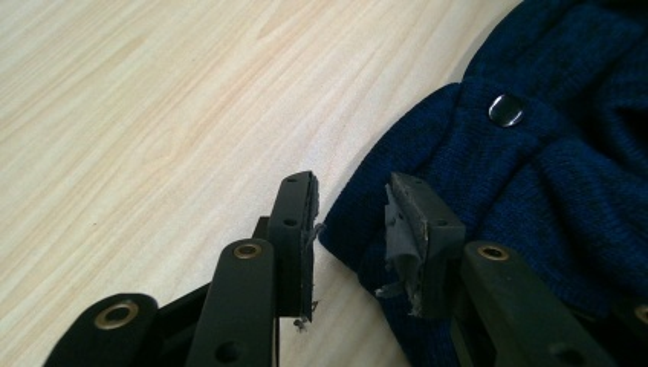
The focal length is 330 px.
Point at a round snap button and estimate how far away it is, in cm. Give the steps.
Position in the image: (505, 110)
Edges: (492, 104), (521, 118)
Span in pixels = sqrt((521 - 492)**2 + (118 - 104)**2) = 32 px
Physical span ~ 1.2 cm
Depth = focal length * physical span / span in pixels = 330 * 1.2 / 32 = 12.4 cm
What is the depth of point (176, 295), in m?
0.137
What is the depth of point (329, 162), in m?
0.150
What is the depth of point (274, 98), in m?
0.164
